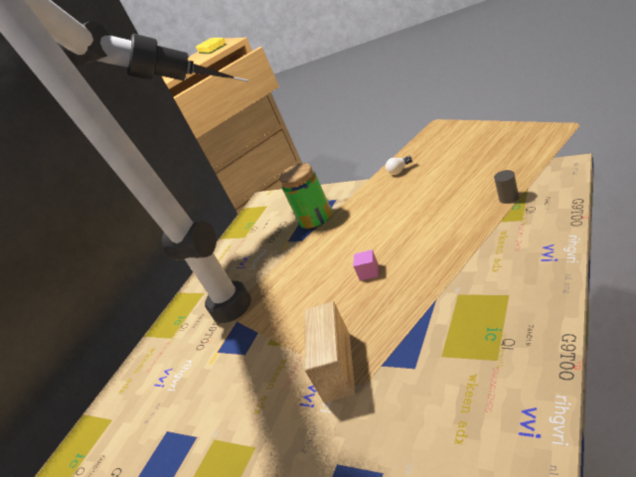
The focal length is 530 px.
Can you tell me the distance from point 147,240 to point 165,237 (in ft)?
0.957

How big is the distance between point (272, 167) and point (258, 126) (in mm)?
164

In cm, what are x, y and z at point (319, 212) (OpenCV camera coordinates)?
(0.3, -5.0, 101.8)

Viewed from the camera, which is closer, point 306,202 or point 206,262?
point 206,262

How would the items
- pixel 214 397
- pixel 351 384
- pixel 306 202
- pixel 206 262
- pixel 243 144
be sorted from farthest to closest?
1. pixel 243 144
2. pixel 306 202
3. pixel 206 262
4. pixel 214 397
5. pixel 351 384

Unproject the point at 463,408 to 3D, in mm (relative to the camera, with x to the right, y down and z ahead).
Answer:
(167, 195, 609)

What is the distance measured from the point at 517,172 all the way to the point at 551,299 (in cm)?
32.0

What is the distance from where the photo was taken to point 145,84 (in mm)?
1118

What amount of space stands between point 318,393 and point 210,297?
0.305m

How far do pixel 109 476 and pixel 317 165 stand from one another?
7.192 feet

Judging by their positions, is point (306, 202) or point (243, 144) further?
point (243, 144)

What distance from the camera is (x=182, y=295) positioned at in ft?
3.357

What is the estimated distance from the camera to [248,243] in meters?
1.085

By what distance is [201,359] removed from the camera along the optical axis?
852 millimetres

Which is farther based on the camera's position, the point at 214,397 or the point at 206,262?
the point at 206,262

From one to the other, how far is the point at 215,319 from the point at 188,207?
1.276 feet

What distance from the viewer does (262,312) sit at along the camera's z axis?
0.888 metres

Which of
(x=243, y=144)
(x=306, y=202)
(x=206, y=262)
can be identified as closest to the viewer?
(x=206, y=262)

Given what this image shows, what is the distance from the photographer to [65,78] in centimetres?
64.9

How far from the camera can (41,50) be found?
24.60 inches

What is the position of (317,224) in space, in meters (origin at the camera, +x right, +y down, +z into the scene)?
(-0.001, -0.028, 1.027)

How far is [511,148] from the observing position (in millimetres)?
1004

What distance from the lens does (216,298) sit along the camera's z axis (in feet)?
2.912
